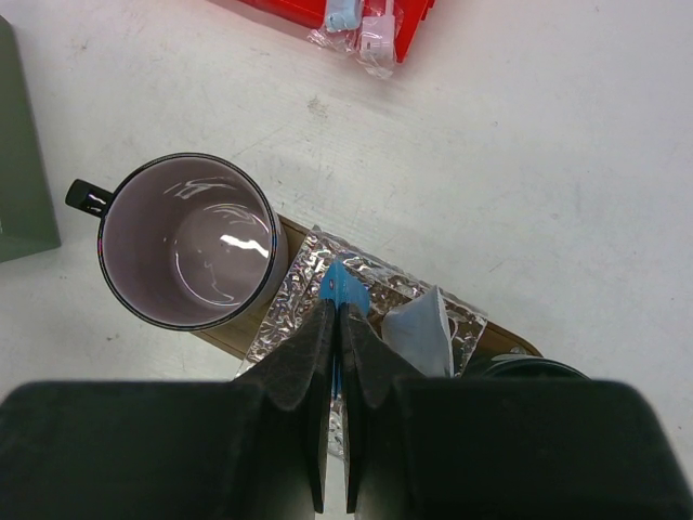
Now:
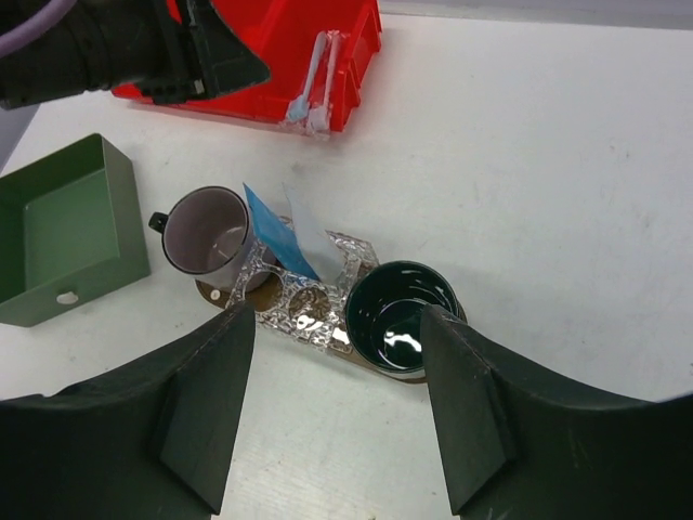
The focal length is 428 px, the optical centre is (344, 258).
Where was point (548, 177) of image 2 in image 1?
[675, 194]
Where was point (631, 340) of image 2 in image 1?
out of view
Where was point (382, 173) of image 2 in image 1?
[450, 142]
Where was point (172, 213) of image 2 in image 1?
[119, 197]
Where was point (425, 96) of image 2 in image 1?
[525, 26]
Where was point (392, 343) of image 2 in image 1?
hidden
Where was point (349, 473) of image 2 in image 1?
out of view
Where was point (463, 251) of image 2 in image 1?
[551, 285]
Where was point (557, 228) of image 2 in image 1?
[674, 270]
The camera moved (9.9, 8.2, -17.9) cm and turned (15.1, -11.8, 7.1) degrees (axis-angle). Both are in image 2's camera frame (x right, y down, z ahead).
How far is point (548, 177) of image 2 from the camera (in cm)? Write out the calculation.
Same point in image 1: (675, 194)
Lens distortion: small
Without the rotation = (675, 194) rotated by (-15.1, 11.8, -7.1) degrees = (830, 252)
Parallax in x = 830 - 548 = 282 px
Pixels from centre = 830 - 344 = 486 px
Depth = (focal length × move right - pixels from centre × move ahead) / parallax = (428 × 9.9 - 486 × (-17.9)) / 282 = (4237.2 - (-8699.4)) / 282 = 12936.6 / 282 = 45.9 cm
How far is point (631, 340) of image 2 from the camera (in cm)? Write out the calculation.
Same point in image 1: out of view, so can't triangulate
Estimated depth ≈ 38.6 cm
